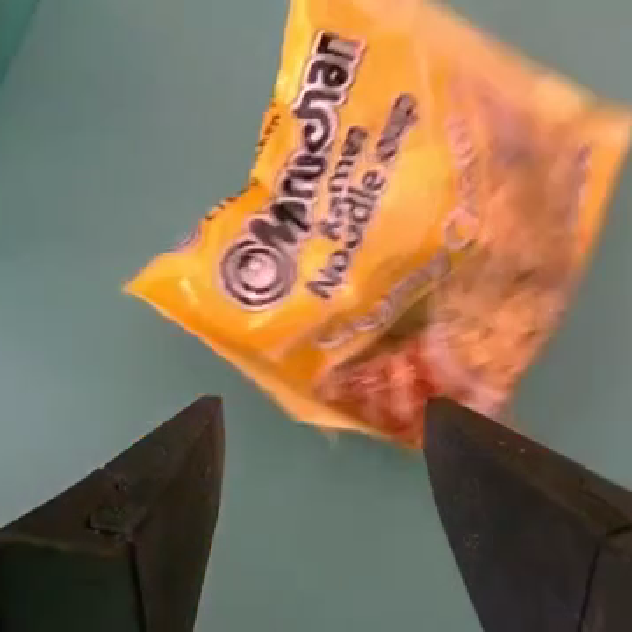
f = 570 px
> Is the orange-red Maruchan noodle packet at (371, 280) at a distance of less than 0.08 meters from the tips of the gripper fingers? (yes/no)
Yes.
